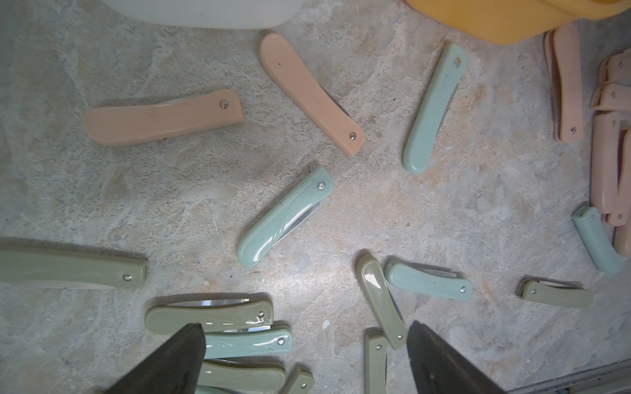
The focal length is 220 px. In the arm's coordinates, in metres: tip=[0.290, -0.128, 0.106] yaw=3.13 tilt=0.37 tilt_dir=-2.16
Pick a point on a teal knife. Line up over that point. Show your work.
Teal knife: pixel (296, 206)
Where the gripper would land: (284, 250)
Error right in the picture: about 0.010 m
Error up in the picture: about 0.037 m
Picture right, in the arm's axes = (cos(yaw), sin(yaw)) = (cos(3.13), sin(3.13)) = (-1.000, 0.012)
Picture up, in the arm's axes = (-sin(yaw), cos(yaw)) = (-0.012, -1.000)
Move = error right * picture right + error up * picture up = 0.010 * (-1.000, 0.012) + 0.037 * (-0.012, -1.000) = (-0.010, -0.037) m
Goal = tip + move = (0.290, -0.128) + (-0.010, -0.037) = (0.280, -0.165) m
Length of the move = sqrt((-0.010)^2 + (-0.037)^2) = 0.038 m
Lined up before the move (within 0.02 m)? 0.038 >= 0.02, so no
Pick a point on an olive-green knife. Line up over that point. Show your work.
Olive-green knife: pixel (128, 271)
Where the gripper would land: (284, 250)
Error right in the picture: about -0.113 m
Error up in the picture: about -0.003 m
Picture right, in the arm's axes = (cos(yaw), sin(yaw)) = (cos(3.13), sin(3.13)) = (-1.000, 0.012)
Picture up, in the arm's axes = (-sin(yaw), cos(yaw)) = (-0.012, -1.000)
Move = error right * picture right + error up * picture up = -0.113 * (-1.000, 0.012) + (-0.003) * (-0.012, -1.000) = (0.113, 0.002) m
Goal = tip + move = (0.290, -0.128) + (0.113, 0.002) = (0.403, -0.126) m
Length of the move = sqrt(0.113^2 + 0.002^2) = 0.113 m
Lined up before the move (within 0.02 m)? 0.113 >= 0.02, so no
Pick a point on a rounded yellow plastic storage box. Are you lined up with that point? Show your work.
Rounded yellow plastic storage box: pixel (502, 22)
Where the gripper would land: (284, 250)
Error right in the picture: about 0.151 m
Error up in the picture: about 0.158 m
Picture right, in the arm's axes = (cos(yaw), sin(yaw)) = (cos(3.13), sin(3.13)) = (-1.000, 0.012)
Picture up, in the arm's axes = (-sin(yaw), cos(yaw)) = (-0.012, -1.000)
Move = error right * picture right + error up * picture up = 0.151 * (-1.000, 0.012) + 0.158 * (-0.012, -1.000) = (-0.153, -0.156) m
Goal = tip + move = (0.290, -0.128) + (-0.153, -0.156) = (0.137, -0.284) m
Length of the move = sqrt((-0.153)^2 + (-0.156)^2) = 0.219 m
Lined up (within 0.02 m)? 0.219 >= 0.02, so no
